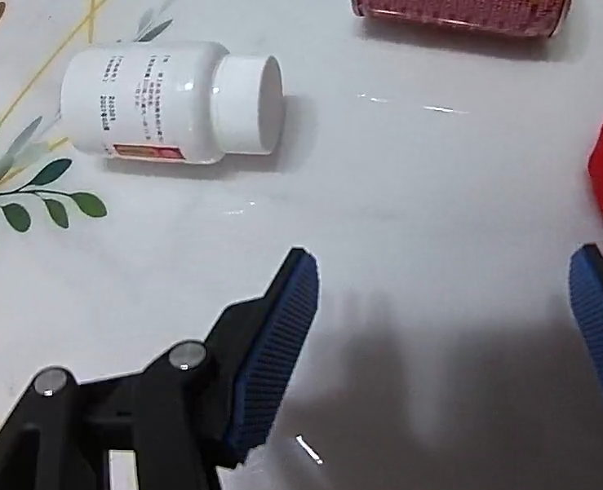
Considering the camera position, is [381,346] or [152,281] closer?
[381,346]

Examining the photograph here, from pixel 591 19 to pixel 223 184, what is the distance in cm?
19.3

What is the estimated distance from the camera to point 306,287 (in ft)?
0.386

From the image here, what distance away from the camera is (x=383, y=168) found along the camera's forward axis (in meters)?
0.188

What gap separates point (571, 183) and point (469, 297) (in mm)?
63

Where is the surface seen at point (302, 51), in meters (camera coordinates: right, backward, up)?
(-0.002, -0.215, 0.086)

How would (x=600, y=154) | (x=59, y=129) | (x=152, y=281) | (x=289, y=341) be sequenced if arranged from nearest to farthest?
(x=289, y=341) < (x=600, y=154) < (x=152, y=281) < (x=59, y=129)

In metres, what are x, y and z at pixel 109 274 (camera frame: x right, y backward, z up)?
(-0.077, -0.190, -0.015)

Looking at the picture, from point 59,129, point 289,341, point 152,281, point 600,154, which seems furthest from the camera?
point 59,129

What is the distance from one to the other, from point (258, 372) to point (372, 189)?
11.1 cm

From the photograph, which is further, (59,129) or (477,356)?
(59,129)

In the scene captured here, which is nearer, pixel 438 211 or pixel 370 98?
pixel 438 211

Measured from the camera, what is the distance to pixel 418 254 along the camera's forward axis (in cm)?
17.5

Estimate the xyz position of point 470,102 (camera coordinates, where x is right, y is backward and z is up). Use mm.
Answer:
(69, -193, 59)

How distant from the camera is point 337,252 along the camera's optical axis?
0.180 metres

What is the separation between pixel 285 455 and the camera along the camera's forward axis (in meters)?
0.158

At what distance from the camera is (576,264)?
0.103 m

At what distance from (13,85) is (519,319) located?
0.271 meters

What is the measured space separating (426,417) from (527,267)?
65 millimetres

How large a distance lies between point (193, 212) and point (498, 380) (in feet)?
0.415

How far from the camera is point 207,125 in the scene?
0.552ft

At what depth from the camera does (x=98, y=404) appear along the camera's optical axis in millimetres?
86

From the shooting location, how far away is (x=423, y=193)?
0.598 feet
